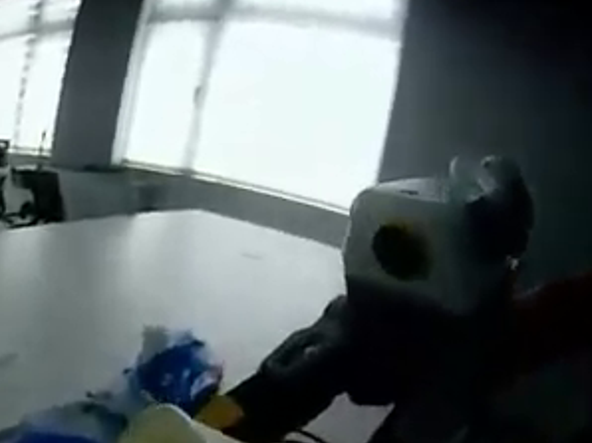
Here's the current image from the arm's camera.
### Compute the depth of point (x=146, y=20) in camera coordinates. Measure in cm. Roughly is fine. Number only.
281

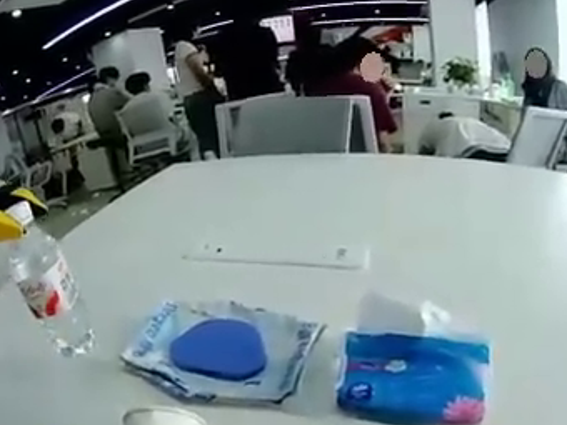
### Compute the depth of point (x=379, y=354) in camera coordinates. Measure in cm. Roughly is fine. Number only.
29

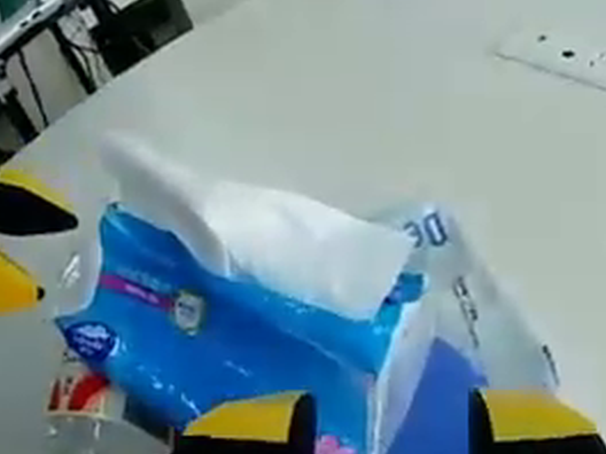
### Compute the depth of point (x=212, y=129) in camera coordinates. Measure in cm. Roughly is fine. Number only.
42

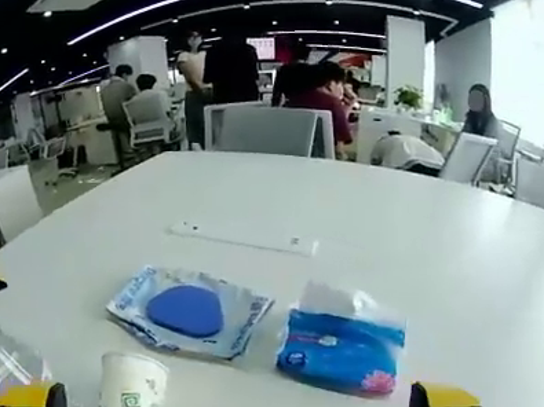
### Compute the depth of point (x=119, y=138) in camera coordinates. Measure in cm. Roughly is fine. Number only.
344

